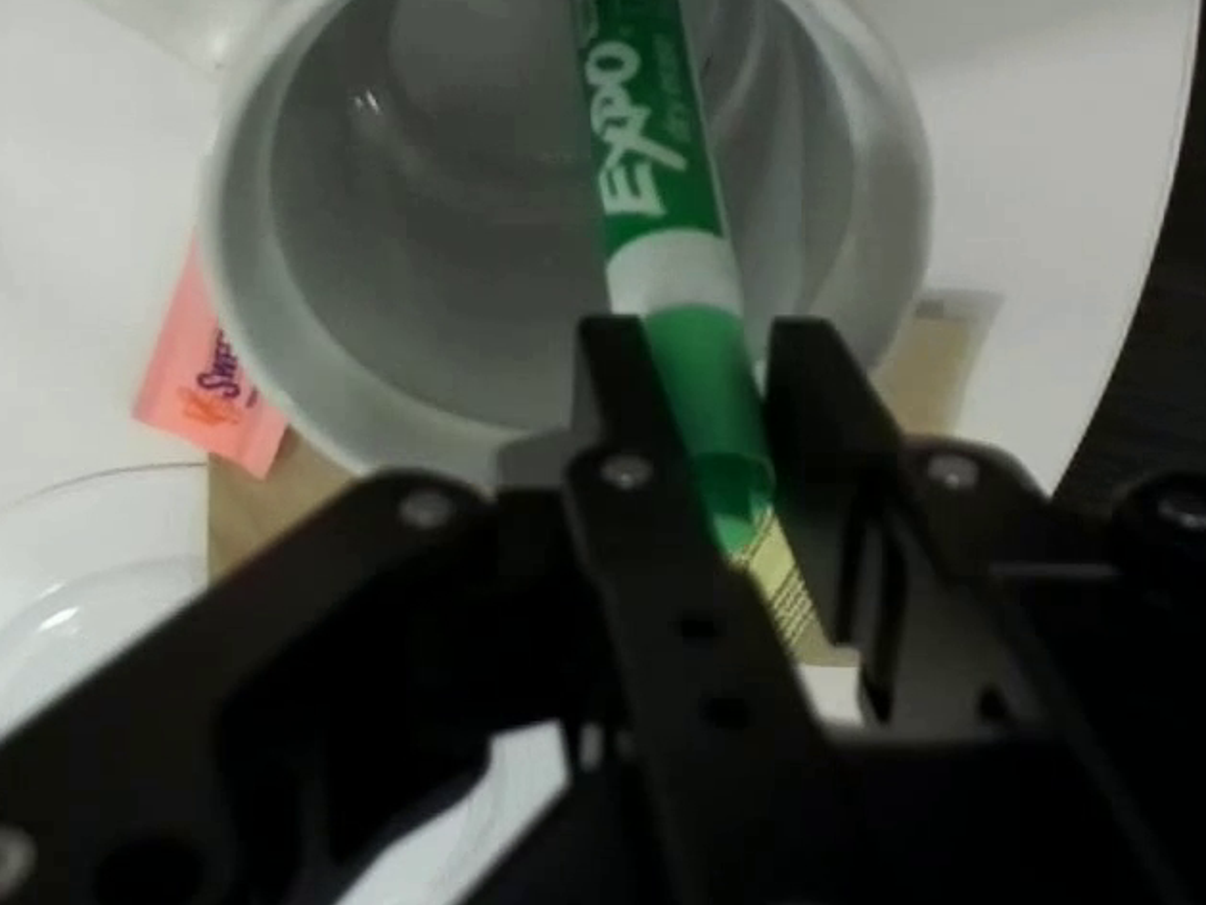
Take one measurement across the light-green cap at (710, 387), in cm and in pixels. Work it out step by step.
Actual size ≈ 2.8 cm
Edge pixels: (685, 305), (755, 530)
Size in the image = √((755 - 685)² + (530 - 305)²) = 236 px
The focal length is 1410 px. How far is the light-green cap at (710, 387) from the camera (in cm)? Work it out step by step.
Distance = focal length × actual size / size in the image = 1410 × 2.8 / 236 = 16.7 cm
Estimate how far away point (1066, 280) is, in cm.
29.9
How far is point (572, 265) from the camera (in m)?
0.244
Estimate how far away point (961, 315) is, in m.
0.304
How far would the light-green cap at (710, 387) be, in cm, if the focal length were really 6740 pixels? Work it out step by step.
Distance = focal length × actual size / size in the image = 6740 × 2.8 / 236 = 80.0 cm
